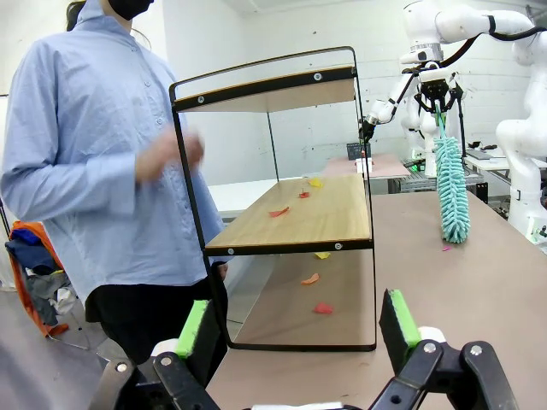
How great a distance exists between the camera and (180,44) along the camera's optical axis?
191.7 centimetres

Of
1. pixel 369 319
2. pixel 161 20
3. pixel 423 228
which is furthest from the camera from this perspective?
pixel 161 20

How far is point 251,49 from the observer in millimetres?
3276

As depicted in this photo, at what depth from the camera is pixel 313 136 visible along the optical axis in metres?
3.465

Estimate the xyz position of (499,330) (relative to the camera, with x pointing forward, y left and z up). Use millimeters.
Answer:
(328, -317, -169)

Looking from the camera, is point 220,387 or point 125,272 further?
point 125,272

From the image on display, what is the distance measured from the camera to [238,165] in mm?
2755

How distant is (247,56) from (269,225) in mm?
3312

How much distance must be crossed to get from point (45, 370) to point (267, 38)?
12.431 ft

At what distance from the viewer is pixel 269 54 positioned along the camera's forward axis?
326.1 cm

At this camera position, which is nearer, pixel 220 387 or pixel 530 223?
pixel 220 387

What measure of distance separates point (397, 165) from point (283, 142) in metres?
1.733

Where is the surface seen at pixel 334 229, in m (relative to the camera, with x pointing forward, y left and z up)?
(0.361, -0.072, -0.023)

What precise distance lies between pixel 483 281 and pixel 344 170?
1.776 m

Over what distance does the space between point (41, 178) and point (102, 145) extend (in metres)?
0.119

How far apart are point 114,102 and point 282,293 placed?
44.7 centimetres

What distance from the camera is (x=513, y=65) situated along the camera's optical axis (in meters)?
2.662

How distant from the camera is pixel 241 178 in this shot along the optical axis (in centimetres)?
279.6

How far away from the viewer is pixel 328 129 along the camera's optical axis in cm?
341.1

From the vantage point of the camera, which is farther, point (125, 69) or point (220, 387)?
point (125, 69)

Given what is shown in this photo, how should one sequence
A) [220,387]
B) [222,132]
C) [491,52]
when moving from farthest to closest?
[491,52] > [222,132] > [220,387]

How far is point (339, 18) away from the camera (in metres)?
2.995

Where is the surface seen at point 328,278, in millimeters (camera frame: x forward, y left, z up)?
(572, -104, -131)
